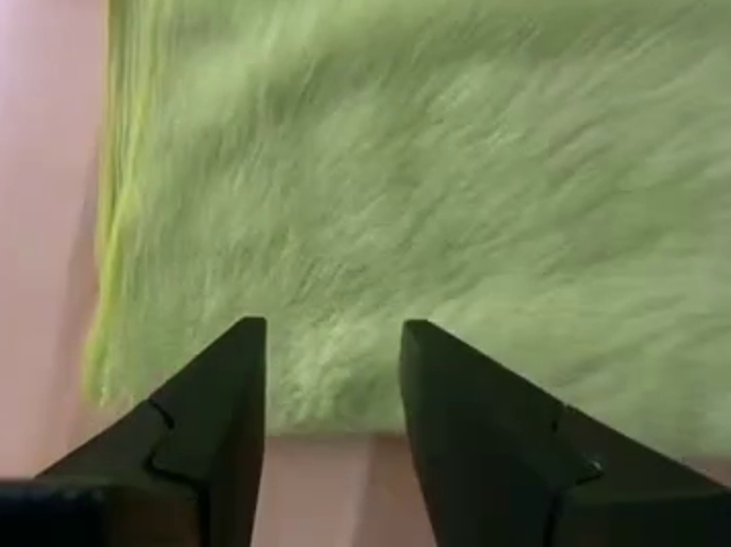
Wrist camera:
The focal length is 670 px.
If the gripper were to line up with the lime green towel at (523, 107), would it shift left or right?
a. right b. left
a
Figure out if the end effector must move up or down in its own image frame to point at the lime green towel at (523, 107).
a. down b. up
b
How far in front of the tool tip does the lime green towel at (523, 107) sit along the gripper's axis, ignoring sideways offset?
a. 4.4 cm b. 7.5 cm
a
